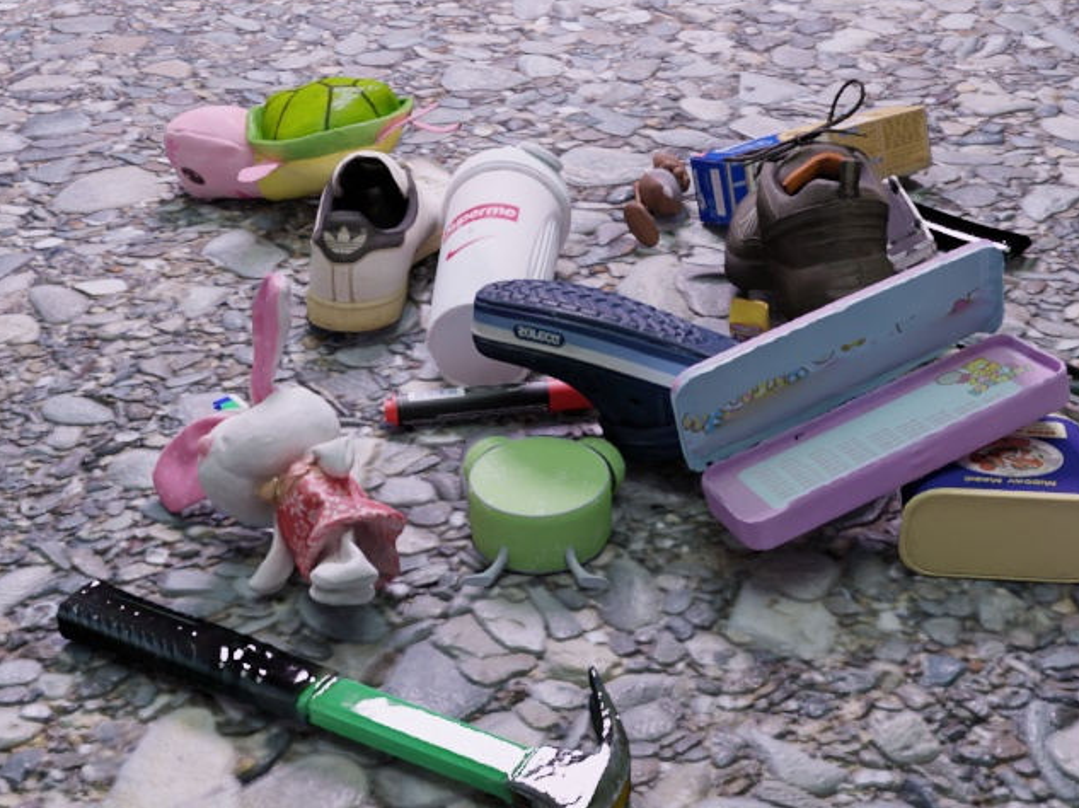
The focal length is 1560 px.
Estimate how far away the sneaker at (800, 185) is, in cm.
106.2
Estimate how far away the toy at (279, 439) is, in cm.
85.7
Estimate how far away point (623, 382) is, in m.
0.891
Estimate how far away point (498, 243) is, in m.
1.040
